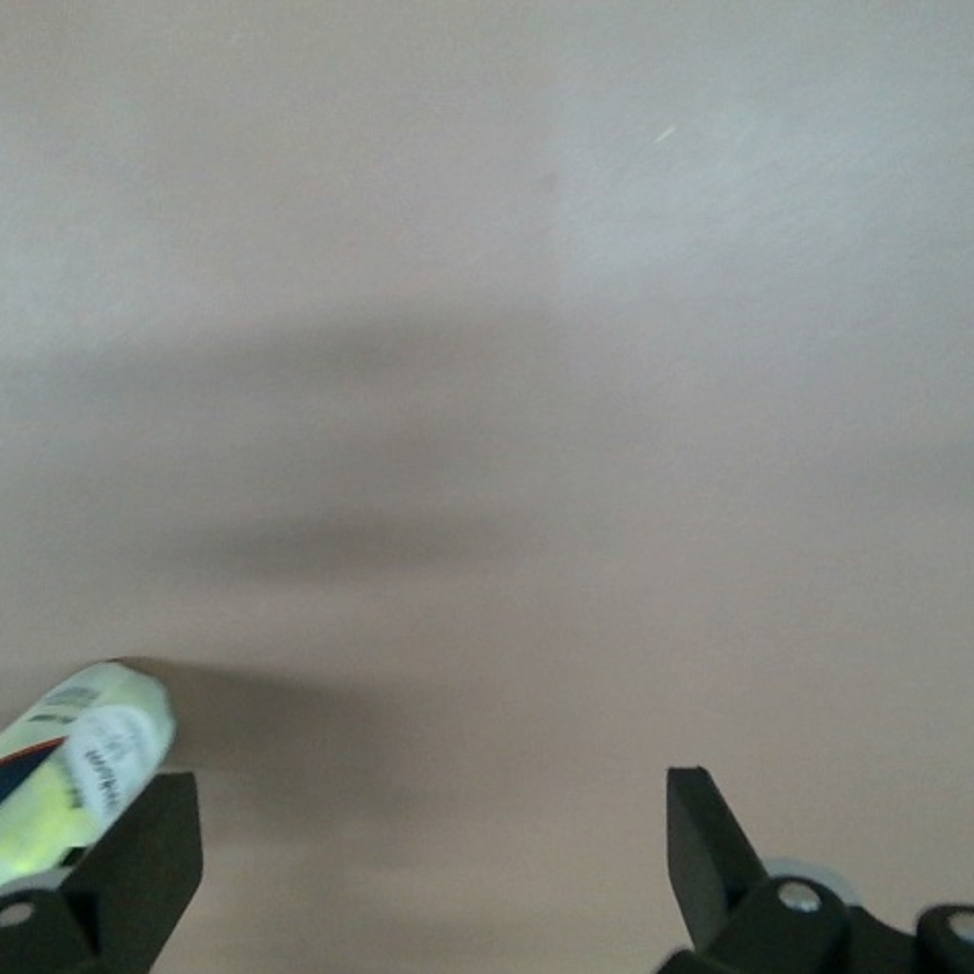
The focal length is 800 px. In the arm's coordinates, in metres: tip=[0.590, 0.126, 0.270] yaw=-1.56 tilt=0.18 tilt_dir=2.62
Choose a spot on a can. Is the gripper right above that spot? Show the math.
Can: at (23, 802)
Where the gripper would land: (506, 473)
Offset right in the picture ≈ -0.212 m
Offset up in the picture ≈ -0.126 m
Picture right, in the arm's axes = (cos(yaw), sin(yaw)) = (cos(-1.56), sin(-1.56)) = (0.011, -1.000)
Picture up, in the arm's axes = (-sin(yaw), cos(yaw)) = (1.000, 0.011)
Move = offset right × picture right + offset up × picture up = -0.212 × (0.011, -1.000) + (-0.126) × (1.000, 0.011) = (-0.128, 0.211) m
Goal = tip + move = (0.590, 0.126) + (-0.128, 0.211) = (0.462, 0.337) m
Distance to move = √((-0.128)² + 0.211²) = 0.247 m
Lined up (within 0.02 m)? 0.247 ≥ 0.02, so no
